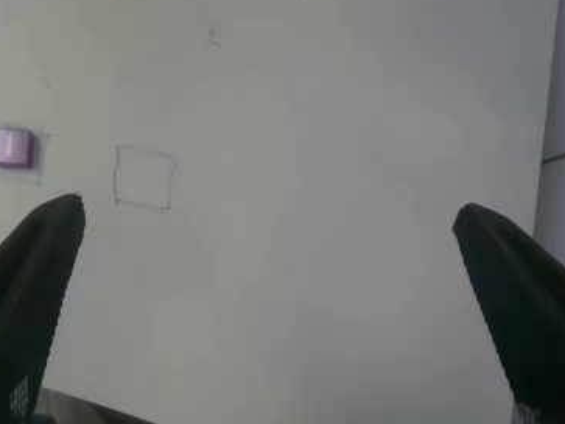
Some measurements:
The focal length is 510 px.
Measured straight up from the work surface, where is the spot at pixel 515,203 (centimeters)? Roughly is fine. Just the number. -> 0
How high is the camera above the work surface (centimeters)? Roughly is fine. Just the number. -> 44
